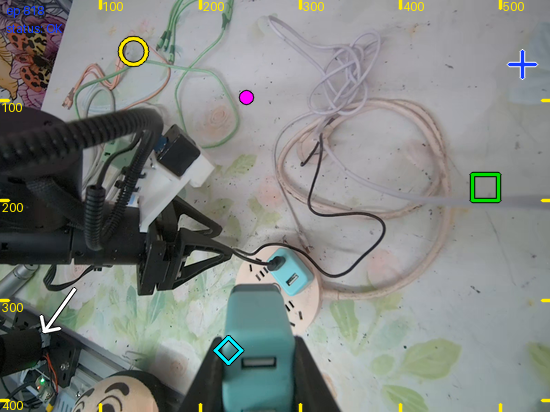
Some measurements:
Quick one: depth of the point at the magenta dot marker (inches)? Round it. 14 inches
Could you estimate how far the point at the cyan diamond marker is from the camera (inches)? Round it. 3 inches
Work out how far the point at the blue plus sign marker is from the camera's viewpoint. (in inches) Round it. 10 inches
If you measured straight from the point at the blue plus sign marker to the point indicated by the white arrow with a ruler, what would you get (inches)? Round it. 30 inches
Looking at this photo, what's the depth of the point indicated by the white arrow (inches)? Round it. 15 inches
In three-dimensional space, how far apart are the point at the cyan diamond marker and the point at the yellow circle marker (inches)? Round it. 23 inches
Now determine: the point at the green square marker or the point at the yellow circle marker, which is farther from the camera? The point at the yellow circle marker
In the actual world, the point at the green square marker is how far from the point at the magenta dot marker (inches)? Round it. 12 inches
